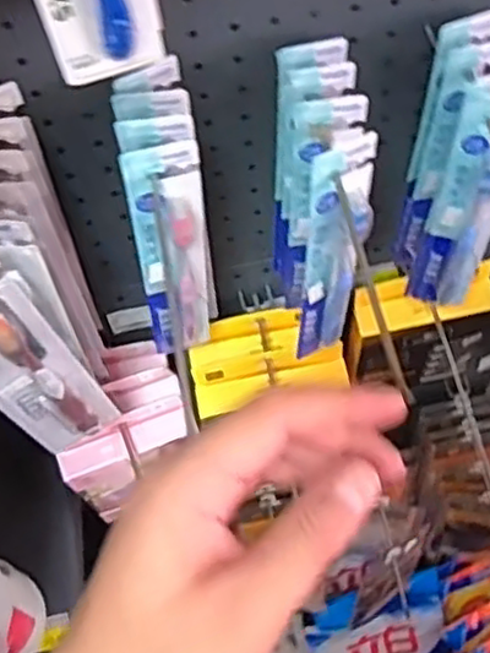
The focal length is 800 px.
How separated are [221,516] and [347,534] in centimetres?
4.3

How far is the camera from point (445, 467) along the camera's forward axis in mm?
964

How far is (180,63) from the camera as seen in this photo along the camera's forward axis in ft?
1.642

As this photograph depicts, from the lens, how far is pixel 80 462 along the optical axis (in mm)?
684

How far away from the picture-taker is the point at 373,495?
0.269m

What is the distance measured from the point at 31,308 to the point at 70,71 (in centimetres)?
15.9

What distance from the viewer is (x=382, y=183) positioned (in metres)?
0.618

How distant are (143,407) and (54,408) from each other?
141 millimetres

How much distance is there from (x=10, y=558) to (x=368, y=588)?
44.2cm

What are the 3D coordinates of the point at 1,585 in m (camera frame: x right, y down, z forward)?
(-0.203, 0.219, 0.704)

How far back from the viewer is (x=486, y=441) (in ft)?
3.266

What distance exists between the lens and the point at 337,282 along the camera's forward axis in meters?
0.555

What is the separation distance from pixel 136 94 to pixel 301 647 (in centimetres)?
101.3

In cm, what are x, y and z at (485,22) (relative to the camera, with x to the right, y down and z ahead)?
(15.1, -19.0, 48.7)

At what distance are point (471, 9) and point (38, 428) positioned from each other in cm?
40.7

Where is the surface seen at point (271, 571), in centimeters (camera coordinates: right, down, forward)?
(0.9, 8.0, 26.2)

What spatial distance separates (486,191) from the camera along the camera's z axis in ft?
1.674

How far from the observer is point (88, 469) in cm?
68.8
